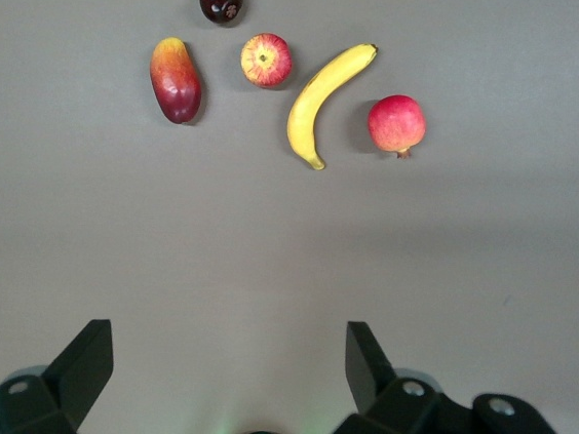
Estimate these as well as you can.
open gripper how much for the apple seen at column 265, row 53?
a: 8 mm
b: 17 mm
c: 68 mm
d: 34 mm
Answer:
c
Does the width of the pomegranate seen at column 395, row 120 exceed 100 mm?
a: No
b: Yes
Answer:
a
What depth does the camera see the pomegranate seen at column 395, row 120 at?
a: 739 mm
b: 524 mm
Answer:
b
